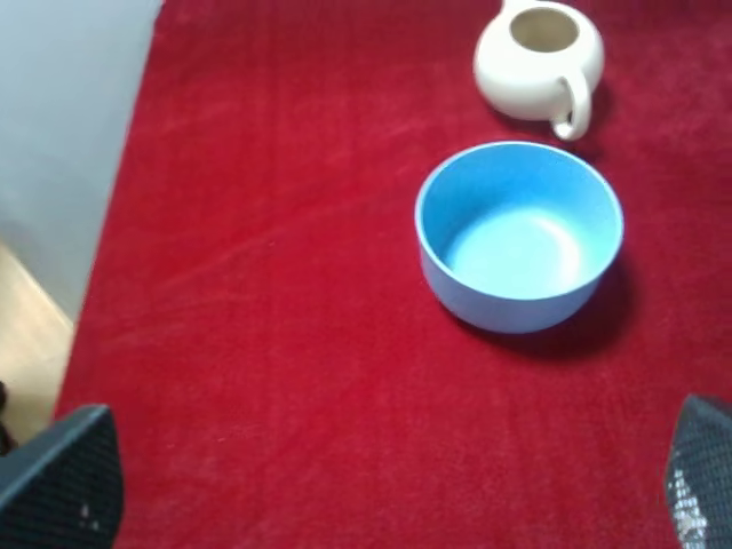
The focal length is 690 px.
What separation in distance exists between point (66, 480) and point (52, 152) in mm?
795

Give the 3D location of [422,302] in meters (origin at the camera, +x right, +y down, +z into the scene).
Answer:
(0.031, 0.015, 0.428)

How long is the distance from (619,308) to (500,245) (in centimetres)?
8.1

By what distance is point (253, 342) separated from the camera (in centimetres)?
41.8

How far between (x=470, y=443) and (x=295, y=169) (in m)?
0.230

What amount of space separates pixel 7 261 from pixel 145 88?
104.7cm

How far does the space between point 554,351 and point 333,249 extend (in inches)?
6.02

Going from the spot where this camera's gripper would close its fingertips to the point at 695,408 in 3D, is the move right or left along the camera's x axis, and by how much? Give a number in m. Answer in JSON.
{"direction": "right", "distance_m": 0.050}

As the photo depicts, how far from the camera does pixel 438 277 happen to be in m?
0.385

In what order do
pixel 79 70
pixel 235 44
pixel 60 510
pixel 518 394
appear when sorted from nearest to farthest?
pixel 60 510 → pixel 518 394 → pixel 235 44 → pixel 79 70

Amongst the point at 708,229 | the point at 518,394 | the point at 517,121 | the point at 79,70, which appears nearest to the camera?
the point at 518,394

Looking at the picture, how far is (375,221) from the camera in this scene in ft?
1.526

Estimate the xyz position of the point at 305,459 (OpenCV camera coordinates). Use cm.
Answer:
(-3.6, 9.8, 37.8)

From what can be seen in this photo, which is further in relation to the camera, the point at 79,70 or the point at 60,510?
the point at 79,70

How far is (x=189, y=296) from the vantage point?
43.9 cm

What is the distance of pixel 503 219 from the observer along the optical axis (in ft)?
1.486

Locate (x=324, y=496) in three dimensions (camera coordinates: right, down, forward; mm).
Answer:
(-25, 115, 366)

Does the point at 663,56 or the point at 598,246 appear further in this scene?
the point at 663,56

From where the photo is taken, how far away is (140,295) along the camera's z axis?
441 millimetres

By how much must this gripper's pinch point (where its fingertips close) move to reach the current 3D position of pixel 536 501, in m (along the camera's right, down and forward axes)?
(0.081, 0.085, 0.237)

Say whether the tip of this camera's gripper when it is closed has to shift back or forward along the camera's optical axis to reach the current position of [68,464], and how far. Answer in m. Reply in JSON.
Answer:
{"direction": "back", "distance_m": 0.019}

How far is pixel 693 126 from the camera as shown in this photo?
1.637ft

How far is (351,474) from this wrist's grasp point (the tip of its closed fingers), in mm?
260

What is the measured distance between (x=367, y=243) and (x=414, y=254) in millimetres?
32

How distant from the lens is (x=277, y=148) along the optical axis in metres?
0.507

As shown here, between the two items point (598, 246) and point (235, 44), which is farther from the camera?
point (235, 44)

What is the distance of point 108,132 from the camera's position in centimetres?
78.3
